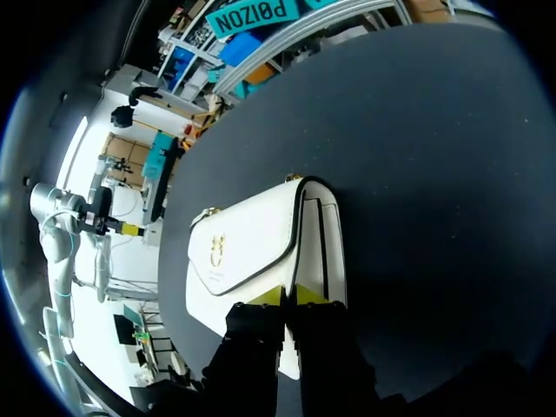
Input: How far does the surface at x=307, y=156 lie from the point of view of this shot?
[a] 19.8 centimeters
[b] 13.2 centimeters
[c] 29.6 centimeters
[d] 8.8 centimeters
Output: a
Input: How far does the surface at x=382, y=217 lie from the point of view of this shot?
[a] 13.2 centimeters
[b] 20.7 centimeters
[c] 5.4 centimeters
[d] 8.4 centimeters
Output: a
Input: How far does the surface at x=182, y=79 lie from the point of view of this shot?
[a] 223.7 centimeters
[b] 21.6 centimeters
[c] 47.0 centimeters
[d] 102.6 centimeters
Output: a
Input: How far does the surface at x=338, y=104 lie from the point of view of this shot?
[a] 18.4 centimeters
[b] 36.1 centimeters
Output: a
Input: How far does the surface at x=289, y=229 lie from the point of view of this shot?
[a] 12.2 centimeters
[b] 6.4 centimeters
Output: a
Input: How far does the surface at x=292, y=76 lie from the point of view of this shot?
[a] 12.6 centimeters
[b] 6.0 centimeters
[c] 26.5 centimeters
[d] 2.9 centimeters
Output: c
